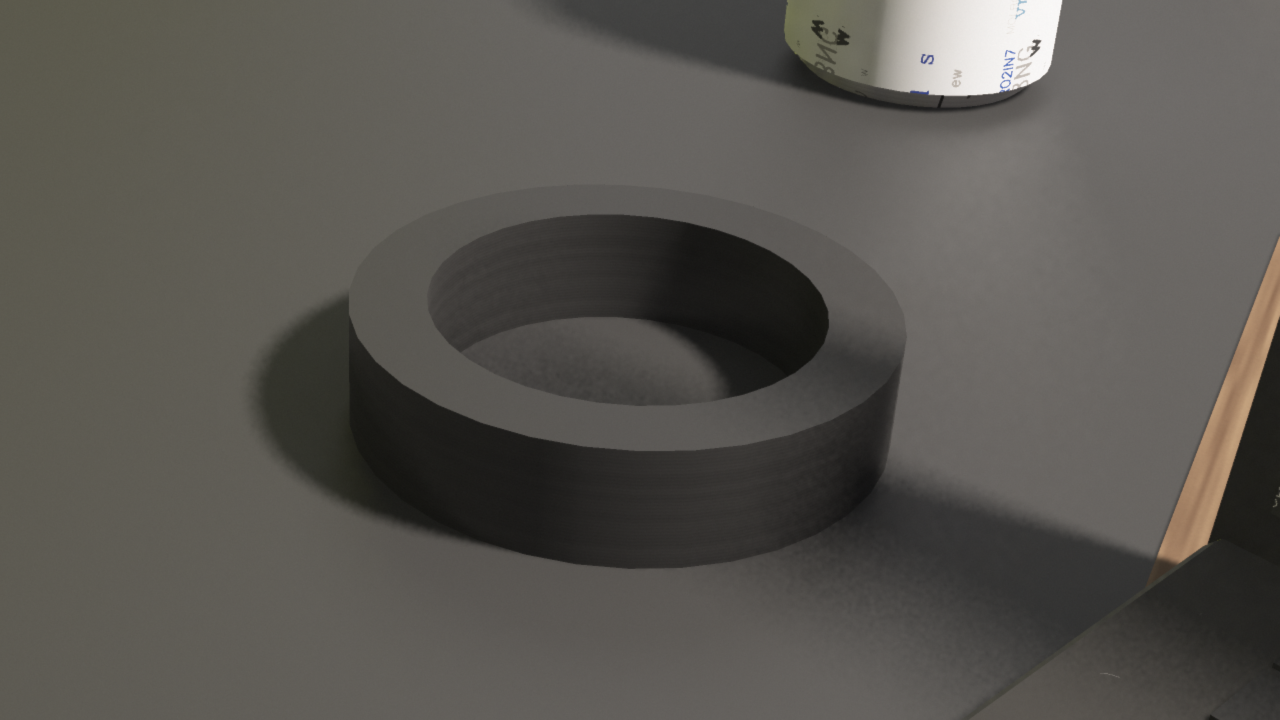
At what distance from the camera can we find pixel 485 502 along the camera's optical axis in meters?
0.34

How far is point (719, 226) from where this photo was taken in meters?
0.41

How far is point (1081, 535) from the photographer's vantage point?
0.36 meters

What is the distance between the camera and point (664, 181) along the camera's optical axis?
48.3 centimetres

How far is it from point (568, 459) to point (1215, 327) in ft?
0.57

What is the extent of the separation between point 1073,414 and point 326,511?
15.1cm

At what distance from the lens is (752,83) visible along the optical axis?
0.54 metres

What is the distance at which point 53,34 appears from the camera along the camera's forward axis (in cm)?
53.9

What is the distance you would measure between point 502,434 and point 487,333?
0.253ft

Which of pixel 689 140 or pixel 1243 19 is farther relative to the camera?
pixel 1243 19

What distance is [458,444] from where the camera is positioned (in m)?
0.34

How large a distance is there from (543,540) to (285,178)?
162 mm

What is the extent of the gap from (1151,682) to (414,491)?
0.427ft

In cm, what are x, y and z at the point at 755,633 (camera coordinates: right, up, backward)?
(1.9, -4.5, -32.9)

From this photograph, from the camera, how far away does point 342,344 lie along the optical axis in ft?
1.32

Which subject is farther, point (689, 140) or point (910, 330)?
point (689, 140)

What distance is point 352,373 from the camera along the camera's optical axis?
0.37 metres

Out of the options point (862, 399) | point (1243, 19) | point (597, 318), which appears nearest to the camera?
point (862, 399)

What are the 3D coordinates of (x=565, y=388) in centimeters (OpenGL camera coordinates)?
(-1.5, -0.6, -39.4)

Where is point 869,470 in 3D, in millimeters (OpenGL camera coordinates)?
(42, -20, -364)

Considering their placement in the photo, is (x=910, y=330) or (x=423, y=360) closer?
(x=423, y=360)

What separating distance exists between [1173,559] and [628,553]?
0.322 feet

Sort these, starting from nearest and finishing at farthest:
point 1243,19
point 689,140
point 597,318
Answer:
point 597,318
point 689,140
point 1243,19
